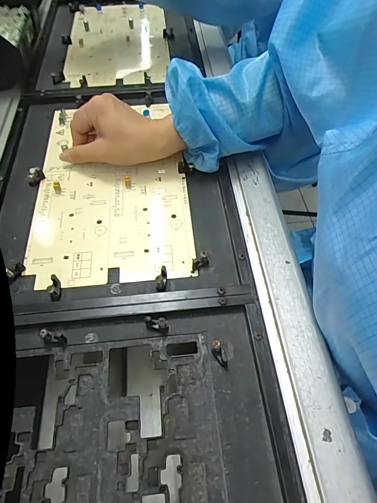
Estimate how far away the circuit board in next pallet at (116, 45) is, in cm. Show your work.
Opposite edges: (66, 55), (169, 56)
True size ≈ 17.8 cm
Size in pixels = √((169 − 66)² + (56 − 55)²) = 103 px
Focal length ≈ 340 px
Distance = focal length × true size ÷ size in pixels = 340 × 17.8 ÷ 103 = 58.8 cm
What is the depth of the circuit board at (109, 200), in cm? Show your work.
Opposite edges: (72, 110), (72, 288)
True size ≈ 21.2 cm
Size in pixels = 288 − 110 = 178 px
Distance = focal length × true size ÷ size in pixels = 340 × 21.2 ÷ 178 = 40.5 cm
